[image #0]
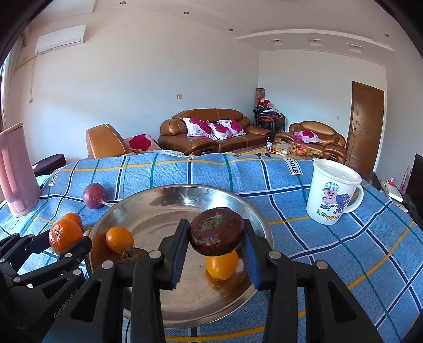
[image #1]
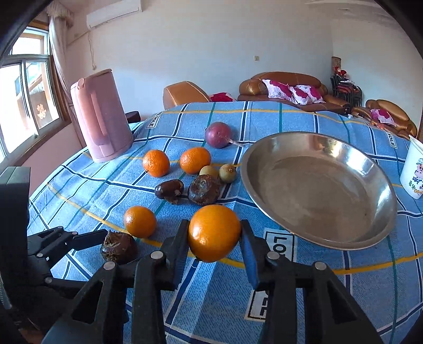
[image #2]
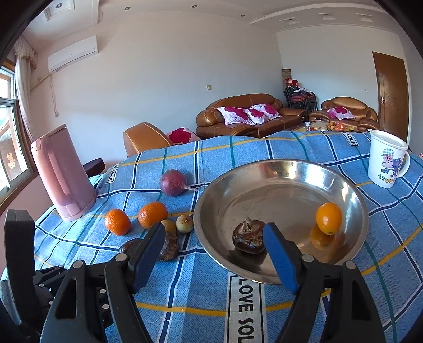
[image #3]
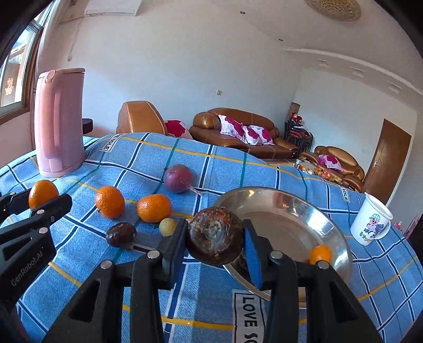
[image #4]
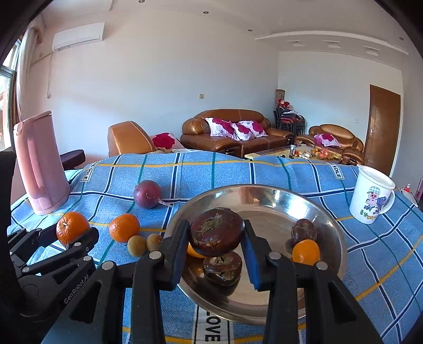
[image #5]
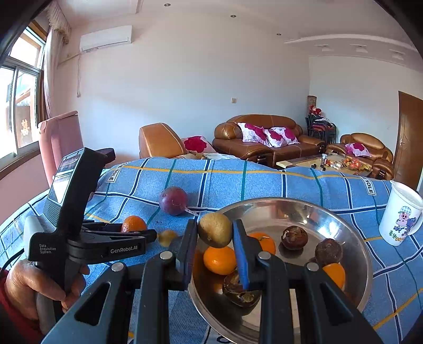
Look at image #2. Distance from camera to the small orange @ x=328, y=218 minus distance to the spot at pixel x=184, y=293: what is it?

2.0cm

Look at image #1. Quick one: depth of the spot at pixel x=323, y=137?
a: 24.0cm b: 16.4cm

a

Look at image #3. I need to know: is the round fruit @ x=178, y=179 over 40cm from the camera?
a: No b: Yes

a

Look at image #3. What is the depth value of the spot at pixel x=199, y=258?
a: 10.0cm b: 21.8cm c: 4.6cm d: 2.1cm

a

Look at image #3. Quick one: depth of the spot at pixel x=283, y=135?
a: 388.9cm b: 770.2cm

a

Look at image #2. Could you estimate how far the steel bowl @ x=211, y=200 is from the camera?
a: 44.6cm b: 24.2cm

b

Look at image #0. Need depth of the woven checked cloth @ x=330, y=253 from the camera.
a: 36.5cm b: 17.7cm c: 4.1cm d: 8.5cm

b

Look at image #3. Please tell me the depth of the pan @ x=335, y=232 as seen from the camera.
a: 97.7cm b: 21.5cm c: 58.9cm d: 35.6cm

b

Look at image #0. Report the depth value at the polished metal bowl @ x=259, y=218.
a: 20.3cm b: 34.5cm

a

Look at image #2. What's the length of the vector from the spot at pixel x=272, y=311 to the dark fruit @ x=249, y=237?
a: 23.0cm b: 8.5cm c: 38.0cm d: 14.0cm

b

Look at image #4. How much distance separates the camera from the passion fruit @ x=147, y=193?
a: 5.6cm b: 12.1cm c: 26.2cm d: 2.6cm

c

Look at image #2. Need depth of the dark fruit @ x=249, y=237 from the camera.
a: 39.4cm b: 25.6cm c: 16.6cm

c

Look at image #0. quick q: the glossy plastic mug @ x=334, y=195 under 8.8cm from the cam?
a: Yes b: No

b

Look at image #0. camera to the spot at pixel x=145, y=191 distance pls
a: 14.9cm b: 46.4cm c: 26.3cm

c

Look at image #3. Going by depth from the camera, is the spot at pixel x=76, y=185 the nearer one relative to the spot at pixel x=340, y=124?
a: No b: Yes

b

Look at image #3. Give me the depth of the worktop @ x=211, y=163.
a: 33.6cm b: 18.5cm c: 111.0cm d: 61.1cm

a

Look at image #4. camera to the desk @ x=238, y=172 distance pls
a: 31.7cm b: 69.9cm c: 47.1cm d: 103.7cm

a

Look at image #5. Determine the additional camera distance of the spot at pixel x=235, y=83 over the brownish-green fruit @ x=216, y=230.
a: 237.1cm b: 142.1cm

a

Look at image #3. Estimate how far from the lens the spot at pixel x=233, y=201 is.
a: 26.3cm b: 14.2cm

a

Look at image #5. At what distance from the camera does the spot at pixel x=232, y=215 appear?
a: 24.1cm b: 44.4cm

a

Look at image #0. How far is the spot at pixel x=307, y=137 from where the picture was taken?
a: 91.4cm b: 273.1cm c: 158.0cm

b

